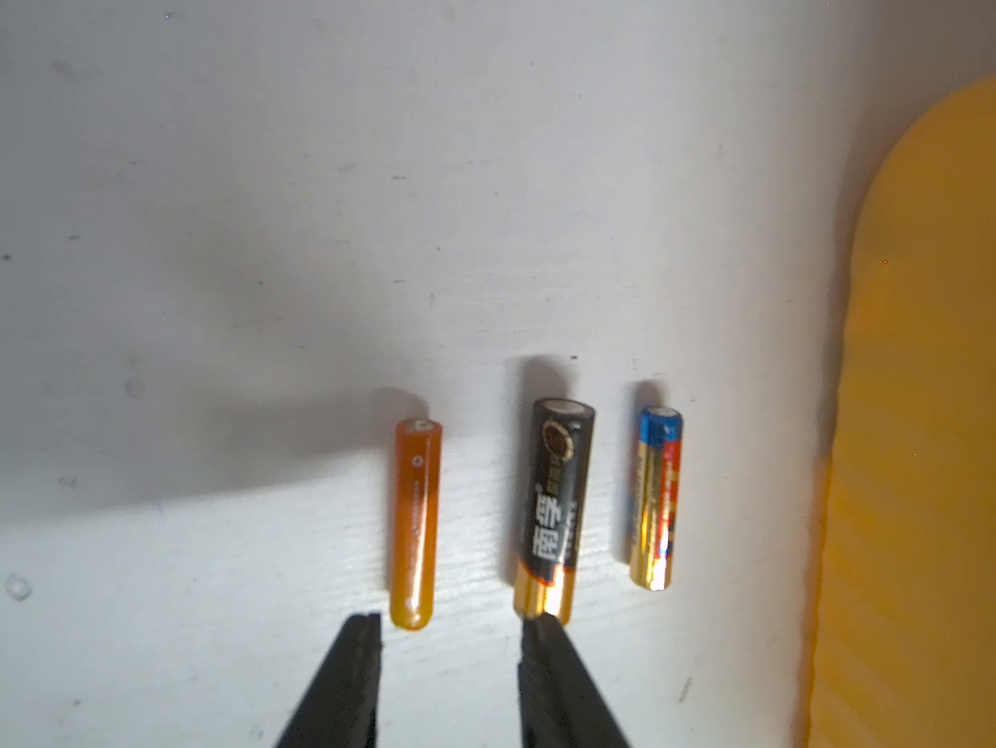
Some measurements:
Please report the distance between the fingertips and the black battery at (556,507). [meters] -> ~0.036 m
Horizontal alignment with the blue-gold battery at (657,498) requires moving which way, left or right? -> Right
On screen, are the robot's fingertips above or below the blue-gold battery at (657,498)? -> Below
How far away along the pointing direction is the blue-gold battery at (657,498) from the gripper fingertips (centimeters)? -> ~3.8 cm
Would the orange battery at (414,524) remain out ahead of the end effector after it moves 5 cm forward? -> No
